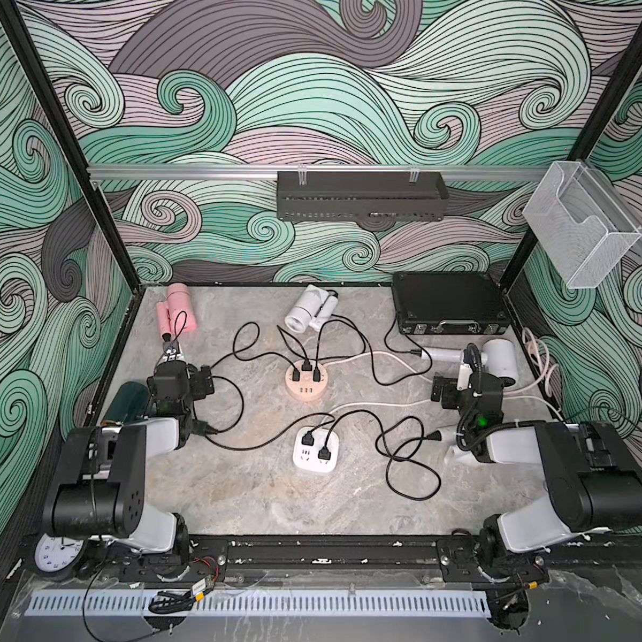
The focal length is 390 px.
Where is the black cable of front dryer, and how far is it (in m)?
(437, 435), 0.891 m
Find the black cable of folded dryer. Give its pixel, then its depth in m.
(306, 365), 0.990 m
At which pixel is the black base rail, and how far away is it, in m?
(212, 560), 0.741 m
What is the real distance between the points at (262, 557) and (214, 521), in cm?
12.0
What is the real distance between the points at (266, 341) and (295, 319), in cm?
10.4
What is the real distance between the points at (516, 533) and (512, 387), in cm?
44.3
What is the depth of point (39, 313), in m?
0.835
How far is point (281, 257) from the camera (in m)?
1.200
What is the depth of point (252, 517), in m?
0.805
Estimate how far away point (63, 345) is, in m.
0.916
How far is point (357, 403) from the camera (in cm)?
96.6
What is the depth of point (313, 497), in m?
0.830
